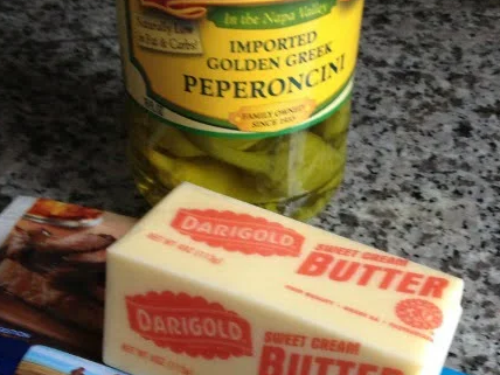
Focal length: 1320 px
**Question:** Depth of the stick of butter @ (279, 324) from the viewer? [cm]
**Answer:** Looks like 43.1 cm.

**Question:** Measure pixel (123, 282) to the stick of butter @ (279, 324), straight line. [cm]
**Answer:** The distance is about 5.7 cm.

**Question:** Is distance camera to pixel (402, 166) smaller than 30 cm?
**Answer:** Nope

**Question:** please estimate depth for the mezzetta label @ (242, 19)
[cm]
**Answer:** Looks like 45.9 cm.

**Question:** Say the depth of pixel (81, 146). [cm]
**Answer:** Close to 58.4 cm.

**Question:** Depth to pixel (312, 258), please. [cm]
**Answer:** About 45.3 cm.

